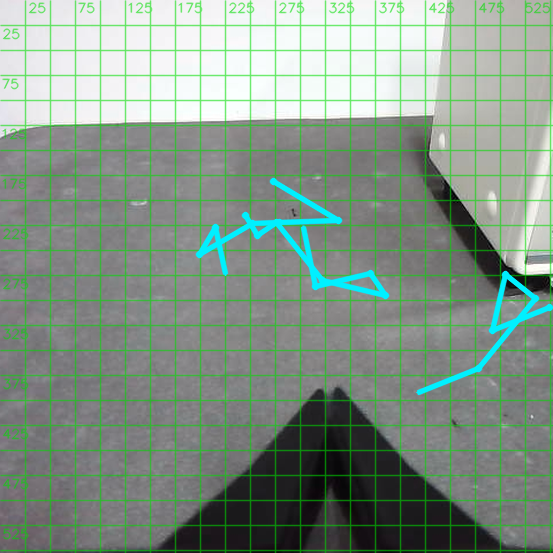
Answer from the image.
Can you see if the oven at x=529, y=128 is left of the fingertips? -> no
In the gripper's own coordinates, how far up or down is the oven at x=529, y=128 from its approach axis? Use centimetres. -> up: 4.5
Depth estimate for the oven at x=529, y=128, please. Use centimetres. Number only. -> 30.4
